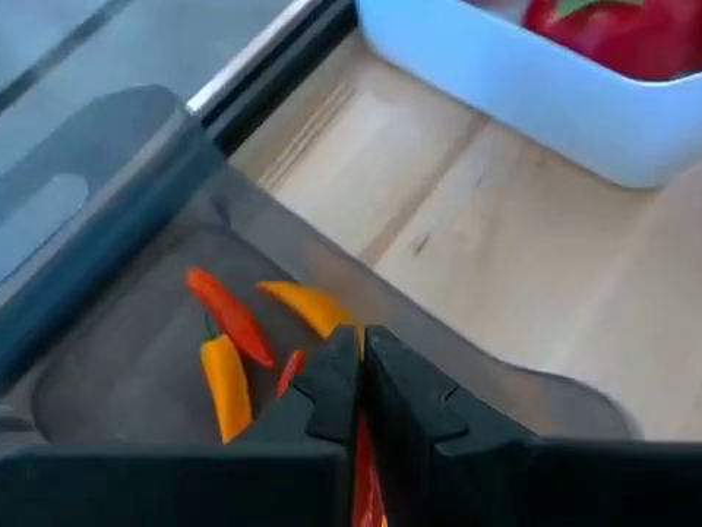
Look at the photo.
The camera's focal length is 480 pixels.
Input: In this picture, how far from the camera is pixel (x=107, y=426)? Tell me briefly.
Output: Maybe 19.0 cm.
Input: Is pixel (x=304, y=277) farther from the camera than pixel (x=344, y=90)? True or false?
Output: False.
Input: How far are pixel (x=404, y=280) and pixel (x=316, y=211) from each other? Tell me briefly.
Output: Straight line: 5.4 cm.
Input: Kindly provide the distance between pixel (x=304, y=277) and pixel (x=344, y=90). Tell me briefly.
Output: Straight line: 11.0 cm.
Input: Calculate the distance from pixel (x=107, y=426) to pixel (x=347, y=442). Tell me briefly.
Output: 17.2 cm or so.
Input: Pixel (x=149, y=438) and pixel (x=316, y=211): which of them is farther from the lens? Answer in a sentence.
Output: I'd go with pixel (x=316, y=211).
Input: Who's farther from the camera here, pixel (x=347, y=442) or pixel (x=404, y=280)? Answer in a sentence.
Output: I think pixel (x=404, y=280).
